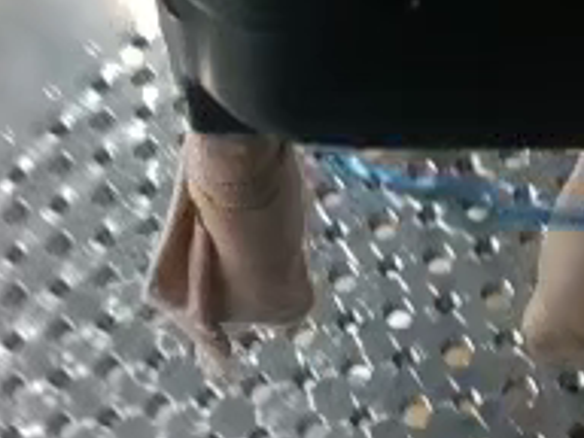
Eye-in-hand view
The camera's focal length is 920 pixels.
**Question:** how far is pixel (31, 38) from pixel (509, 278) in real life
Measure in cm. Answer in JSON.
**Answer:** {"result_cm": 18.5}

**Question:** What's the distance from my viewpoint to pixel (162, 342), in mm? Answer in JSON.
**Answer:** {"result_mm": 266}

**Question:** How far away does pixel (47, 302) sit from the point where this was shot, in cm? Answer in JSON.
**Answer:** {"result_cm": 28.0}

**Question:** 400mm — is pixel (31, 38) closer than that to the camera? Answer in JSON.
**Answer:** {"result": true}

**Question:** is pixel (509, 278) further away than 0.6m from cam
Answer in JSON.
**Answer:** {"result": false}

